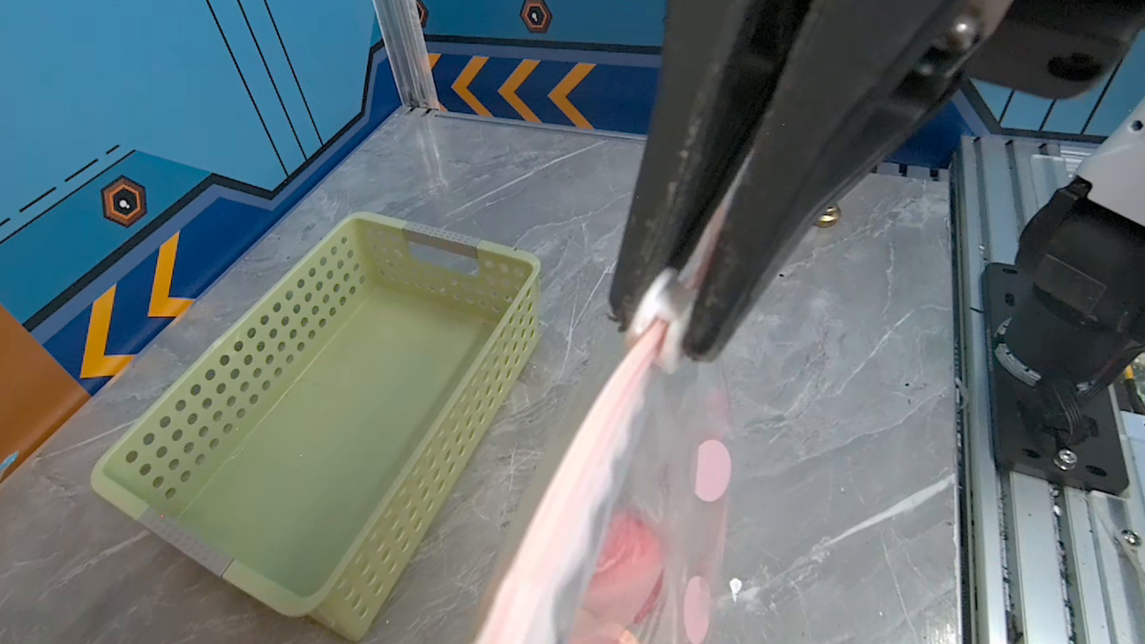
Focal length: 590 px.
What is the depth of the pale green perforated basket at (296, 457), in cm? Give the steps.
Actual span ≈ 30.1 cm
Edges: (217, 572), (422, 226)
Span in pixels = √((422 - 217)² + (572 - 226)²) = 402 px
Depth = focal length × actual span / span in pixels = 590 × 30.1 / 402 = 44.2 cm
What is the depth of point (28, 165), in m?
0.51
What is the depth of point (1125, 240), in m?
0.34
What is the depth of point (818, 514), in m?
0.40
